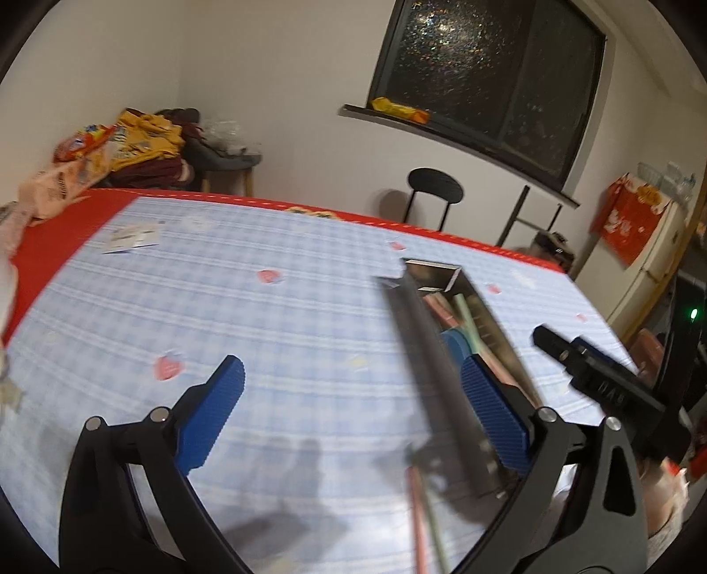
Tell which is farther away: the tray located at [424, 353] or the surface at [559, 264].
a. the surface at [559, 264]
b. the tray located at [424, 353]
a.
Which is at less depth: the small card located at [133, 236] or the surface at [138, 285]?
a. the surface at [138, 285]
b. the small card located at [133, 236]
a.
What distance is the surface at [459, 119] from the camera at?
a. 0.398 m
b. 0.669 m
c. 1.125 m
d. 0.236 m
c.
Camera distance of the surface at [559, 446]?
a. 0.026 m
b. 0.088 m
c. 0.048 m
c.
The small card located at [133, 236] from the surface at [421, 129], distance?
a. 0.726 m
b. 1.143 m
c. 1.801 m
b.
